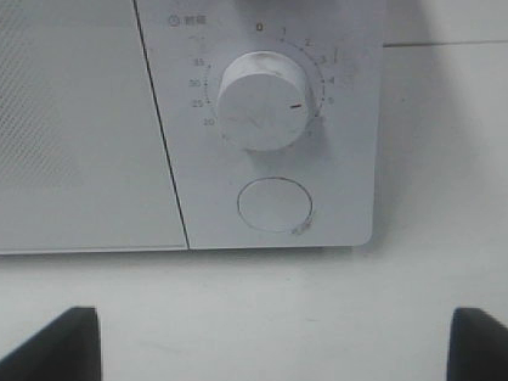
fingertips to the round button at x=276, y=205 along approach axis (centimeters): 16.5
